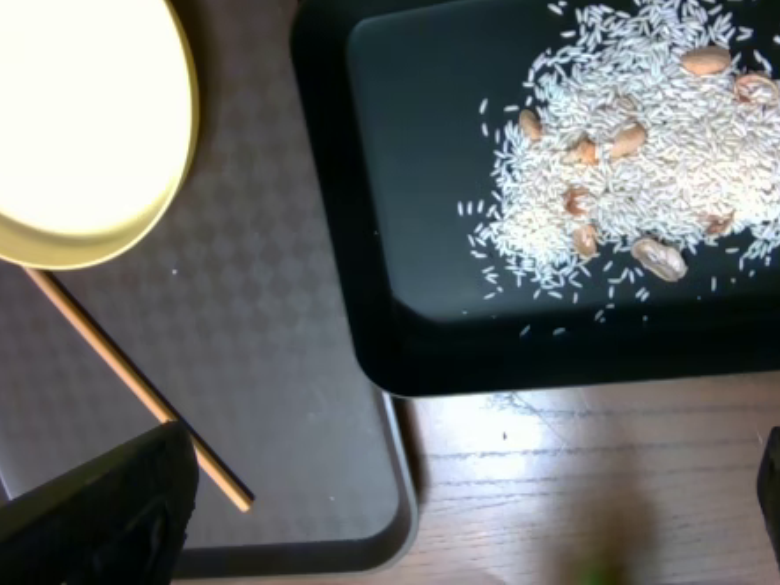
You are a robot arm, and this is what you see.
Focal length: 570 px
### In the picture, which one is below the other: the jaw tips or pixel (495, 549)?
Pixel (495, 549)

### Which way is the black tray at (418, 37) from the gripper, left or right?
Left

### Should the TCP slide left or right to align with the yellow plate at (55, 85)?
Left

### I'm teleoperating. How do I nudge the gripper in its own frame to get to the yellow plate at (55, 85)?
21.8 cm left, 3.4 cm up, 23.4 cm forward

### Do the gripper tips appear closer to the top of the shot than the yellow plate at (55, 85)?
No

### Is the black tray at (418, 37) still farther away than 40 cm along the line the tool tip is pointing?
No

